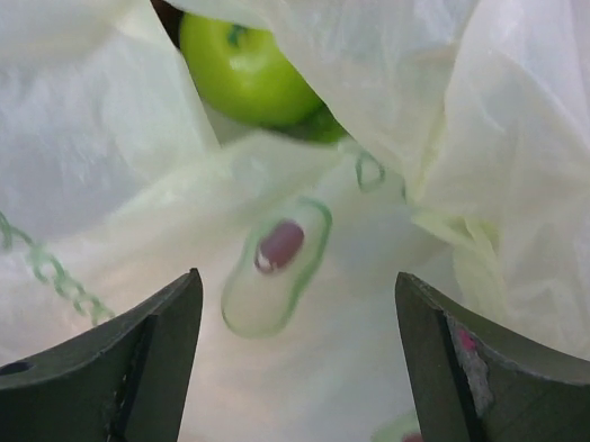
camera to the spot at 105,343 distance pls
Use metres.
It's 0.088 metres away.
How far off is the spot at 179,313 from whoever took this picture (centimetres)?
Depth: 12.3 centimetres.
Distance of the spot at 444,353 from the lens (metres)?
Maybe 0.098 metres.
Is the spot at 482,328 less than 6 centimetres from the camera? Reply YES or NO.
NO
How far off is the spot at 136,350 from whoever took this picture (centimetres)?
I'd say 9.3 centimetres.
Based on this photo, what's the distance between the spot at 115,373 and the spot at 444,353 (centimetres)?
That's roughly 6.9 centimetres.
